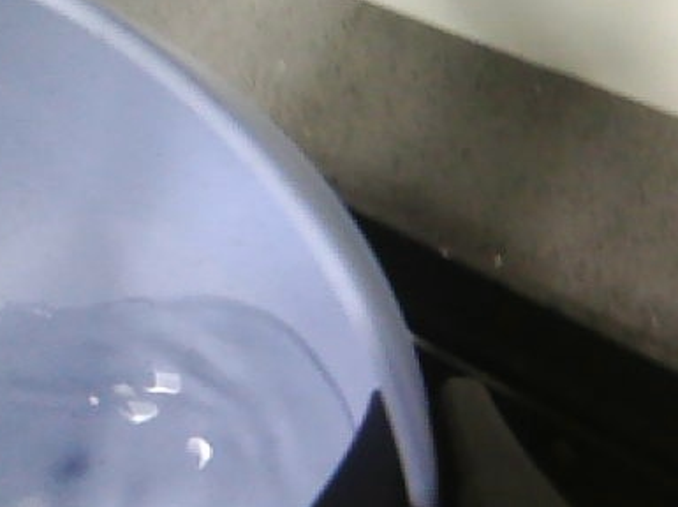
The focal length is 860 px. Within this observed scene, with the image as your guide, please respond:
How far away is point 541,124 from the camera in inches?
15.39

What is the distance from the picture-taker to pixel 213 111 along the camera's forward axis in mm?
104

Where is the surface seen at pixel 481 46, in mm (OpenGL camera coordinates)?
(71, 103, -420)

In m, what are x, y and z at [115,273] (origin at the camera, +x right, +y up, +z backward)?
(-0.038, -0.003, -0.152)

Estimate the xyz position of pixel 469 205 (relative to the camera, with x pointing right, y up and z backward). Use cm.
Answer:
(5.9, 2.2, -38.5)

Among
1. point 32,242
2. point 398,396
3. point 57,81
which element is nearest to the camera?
point 398,396

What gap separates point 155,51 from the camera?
0.105 meters

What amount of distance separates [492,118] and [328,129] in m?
0.082

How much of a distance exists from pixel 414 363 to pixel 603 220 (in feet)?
0.899

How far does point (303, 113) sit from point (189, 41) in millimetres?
89

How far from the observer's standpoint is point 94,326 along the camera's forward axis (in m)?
0.156

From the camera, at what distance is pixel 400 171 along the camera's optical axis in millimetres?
404

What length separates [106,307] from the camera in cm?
15.5

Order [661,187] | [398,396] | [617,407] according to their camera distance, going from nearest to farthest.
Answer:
[398,396], [617,407], [661,187]

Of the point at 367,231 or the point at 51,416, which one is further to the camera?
the point at 367,231

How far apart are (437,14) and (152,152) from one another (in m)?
0.315

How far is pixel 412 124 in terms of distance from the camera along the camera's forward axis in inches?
16.25

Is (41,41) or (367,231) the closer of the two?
(41,41)

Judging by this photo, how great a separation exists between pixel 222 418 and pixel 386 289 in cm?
5.7

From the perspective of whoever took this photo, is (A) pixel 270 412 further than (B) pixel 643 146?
No

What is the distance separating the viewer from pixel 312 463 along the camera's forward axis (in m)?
0.143

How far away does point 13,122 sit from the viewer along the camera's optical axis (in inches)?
5.52

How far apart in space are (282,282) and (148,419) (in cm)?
3.8
